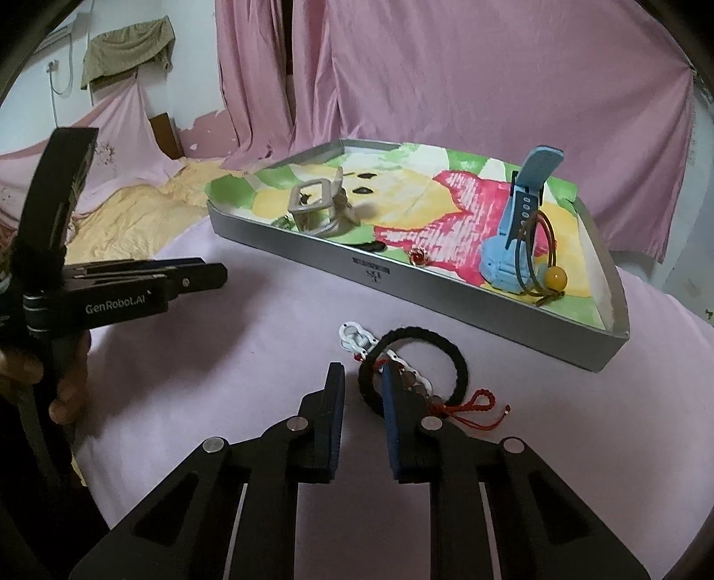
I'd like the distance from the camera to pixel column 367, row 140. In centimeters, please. approx. 35.3 centimeters
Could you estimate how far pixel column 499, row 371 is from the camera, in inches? approx. 5.2 inches
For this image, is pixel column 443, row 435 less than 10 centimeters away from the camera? yes
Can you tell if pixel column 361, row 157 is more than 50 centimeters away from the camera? no
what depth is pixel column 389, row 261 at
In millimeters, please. approx. 146 millimeters
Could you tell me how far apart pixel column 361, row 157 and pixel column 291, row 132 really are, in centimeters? approx. 113.3 centimeters
